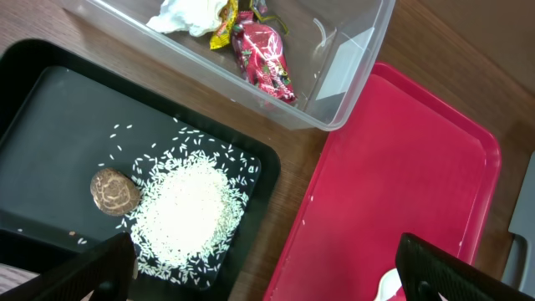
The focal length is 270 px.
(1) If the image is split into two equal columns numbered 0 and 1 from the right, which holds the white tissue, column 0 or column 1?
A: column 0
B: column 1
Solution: B
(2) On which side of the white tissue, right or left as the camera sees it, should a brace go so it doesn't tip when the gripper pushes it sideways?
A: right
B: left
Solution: B
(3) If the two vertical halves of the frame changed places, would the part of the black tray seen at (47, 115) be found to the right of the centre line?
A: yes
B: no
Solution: A
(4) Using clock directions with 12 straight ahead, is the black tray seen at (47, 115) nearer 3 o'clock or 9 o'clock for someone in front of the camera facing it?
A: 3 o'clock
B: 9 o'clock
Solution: A
